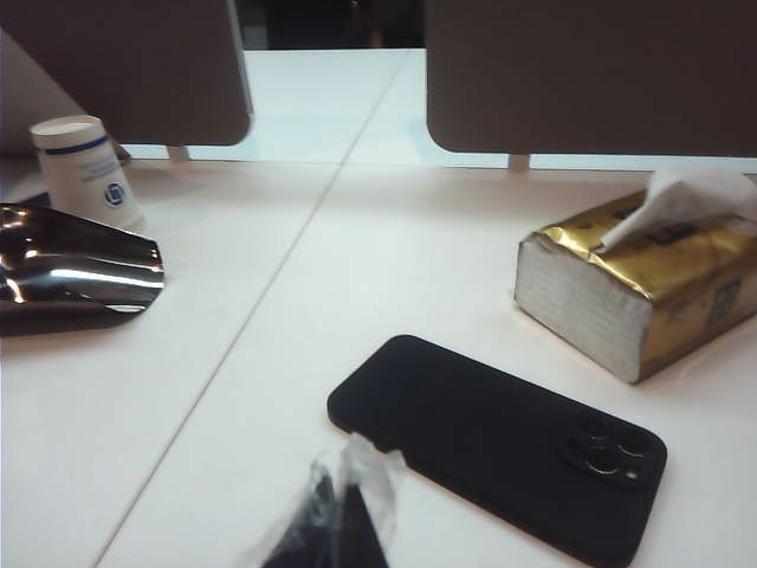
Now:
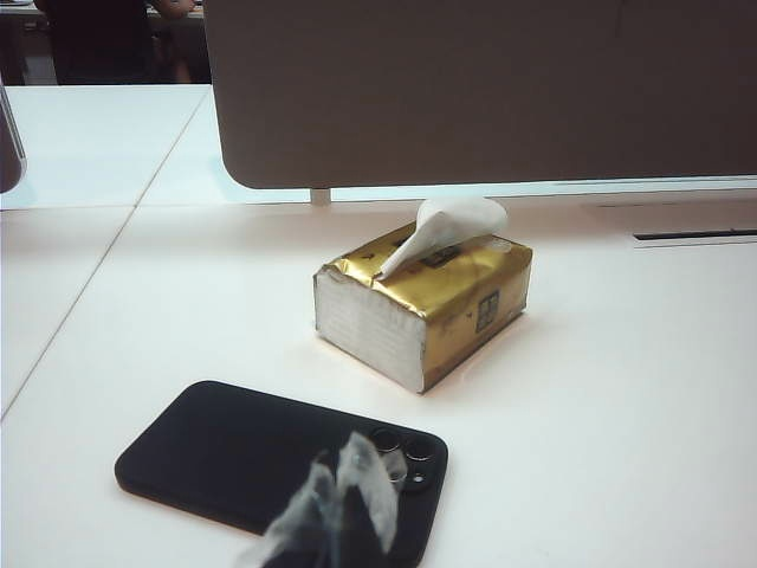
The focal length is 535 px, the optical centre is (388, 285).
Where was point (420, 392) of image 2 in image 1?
[632, 382]
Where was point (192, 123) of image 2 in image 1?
[392, 86]
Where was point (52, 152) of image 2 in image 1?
[271, 111]
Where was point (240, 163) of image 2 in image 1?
[443, 126]
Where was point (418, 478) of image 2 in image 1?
[631, 475]
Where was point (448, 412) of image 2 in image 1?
[665, 409]
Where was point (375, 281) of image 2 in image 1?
[593, 253]
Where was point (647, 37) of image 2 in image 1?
out of view
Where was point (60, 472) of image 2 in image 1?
[280, 398]
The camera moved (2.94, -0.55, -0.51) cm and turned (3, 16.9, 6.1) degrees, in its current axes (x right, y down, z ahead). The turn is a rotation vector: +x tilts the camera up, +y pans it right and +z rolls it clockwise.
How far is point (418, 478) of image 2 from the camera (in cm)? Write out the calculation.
Match in image 1: (631, 475)
Lens distortion: small
Corrected for the turn = (631, 475) rotated by (-3, -16.9, -6.1) degrees = (480, 472)
Shift in x = 480 − 418 = 62 px
Pixels from centre = 480 − 388 = 92 px
Depth = (focal length × move right − pixels from centre × move ahead) ÷ shift = (535 × 2.94 − 92 × (-0.51)) ÷ 62 = (1572.9 − (-46.92)) ÷ 62 = 1619.82 ÷ 62 = 26.1 cm
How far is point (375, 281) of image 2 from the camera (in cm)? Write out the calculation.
Match in image 1: (593, 253)
Lens distortion: small
Corrected for the turn = (593, 253) rotated by (-3, -16.9, -6.1) degrees = (423, 270)
Shift in x = 423 − 375 = 48 px
Pixels from centre = 423 − 388 = 35 px
Depth = (focal length × move right − pixels from centre × move ahead) ÷ shift = (535 × 2.94 − 35 × (-0.51)) ÷ 48 = (1572.9 − (-17.85)) ÷ 48 = 1590.75 ÷ 48 = 33.1 cm
